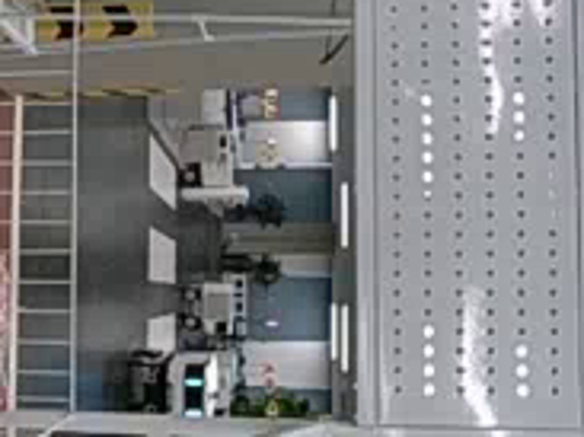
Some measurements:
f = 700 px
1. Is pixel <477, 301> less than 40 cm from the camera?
No.
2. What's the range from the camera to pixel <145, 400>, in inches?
Around 229.2 in.
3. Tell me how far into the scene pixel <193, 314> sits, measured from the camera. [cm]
Around 935.5 cm.
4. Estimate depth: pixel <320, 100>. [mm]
Around 10124 mm.
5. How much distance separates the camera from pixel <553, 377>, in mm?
Around 594 mm.
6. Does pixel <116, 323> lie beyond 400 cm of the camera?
Yes.
